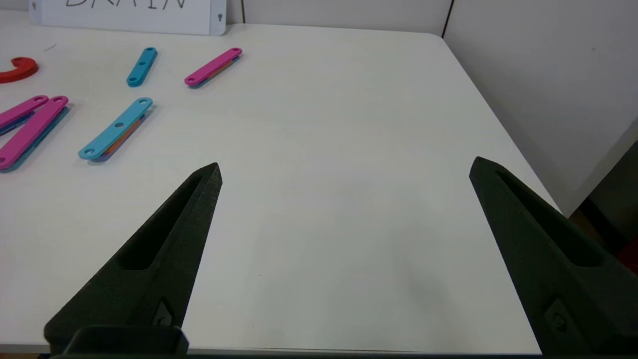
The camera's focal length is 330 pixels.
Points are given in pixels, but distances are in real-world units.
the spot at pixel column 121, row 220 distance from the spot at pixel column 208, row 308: 12.0 cm
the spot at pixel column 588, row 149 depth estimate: 38.1 cm
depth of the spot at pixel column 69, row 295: 22.7 cm
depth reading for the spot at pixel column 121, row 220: 27.6 cm
